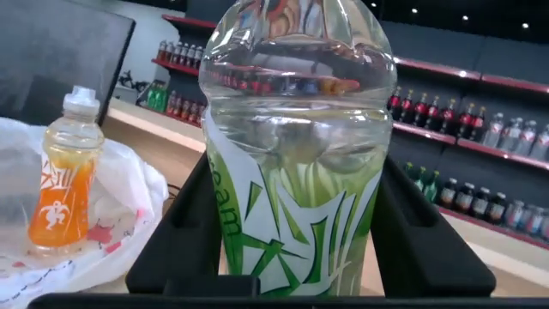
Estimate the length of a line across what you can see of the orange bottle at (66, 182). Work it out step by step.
True size ≈ 21.6 cm
Edge pixels: (55, 247), (82, 89)
Size in the image = √((82 - 55)² + (247 - 89)²) = 160 px
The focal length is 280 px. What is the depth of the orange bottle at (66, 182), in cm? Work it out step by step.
Distance from the camera = focal length · true size / size in the image = 280 · 21.6 / 160 = 37.8 cm
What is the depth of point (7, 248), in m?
0.367
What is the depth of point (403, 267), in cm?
7.4
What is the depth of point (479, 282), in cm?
6.3
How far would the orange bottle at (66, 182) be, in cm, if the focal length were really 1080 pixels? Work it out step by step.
Distance from the camera = focal length · true size / size in the image = 1080 · 21.6 / 160 = 145.8 cm
